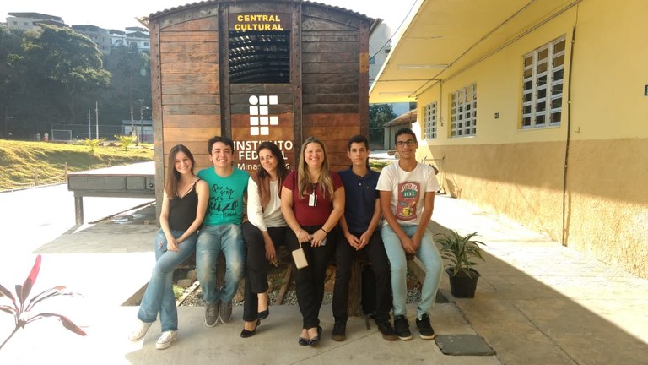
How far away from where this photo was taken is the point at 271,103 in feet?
16.9

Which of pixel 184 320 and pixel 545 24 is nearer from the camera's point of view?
pixel 184 320

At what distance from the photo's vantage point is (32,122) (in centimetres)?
4888

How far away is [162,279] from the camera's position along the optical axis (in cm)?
304

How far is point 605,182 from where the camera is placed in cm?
491

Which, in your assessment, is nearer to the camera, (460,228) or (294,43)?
(294,43)

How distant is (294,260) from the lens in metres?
3.07

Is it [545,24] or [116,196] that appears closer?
[545,24]

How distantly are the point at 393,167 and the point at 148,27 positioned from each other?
3.71 metres

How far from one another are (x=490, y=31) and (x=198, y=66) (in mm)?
4800

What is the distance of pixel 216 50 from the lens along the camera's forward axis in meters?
5.11

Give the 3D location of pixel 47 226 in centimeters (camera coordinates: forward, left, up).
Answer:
(807, 514, -81)

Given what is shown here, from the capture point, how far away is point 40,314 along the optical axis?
4.13 feet

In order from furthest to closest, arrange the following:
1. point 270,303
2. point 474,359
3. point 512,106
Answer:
1. point 512,106
2. point 270,303
3. point 474,359

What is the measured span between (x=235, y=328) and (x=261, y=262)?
1.94ft

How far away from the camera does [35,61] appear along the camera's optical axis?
2000 inches

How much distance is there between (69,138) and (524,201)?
48.8 meters

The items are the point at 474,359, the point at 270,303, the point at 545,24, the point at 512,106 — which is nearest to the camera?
the point at 474,359

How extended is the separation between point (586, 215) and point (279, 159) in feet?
13.4

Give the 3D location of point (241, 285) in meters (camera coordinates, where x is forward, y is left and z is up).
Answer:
(4.57, 0.87, -1.08)

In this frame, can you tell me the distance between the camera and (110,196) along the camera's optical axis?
28.0ft

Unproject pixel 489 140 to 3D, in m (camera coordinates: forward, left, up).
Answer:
(8.62, -3.29, 0.83)

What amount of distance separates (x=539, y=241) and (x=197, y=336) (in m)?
5.00
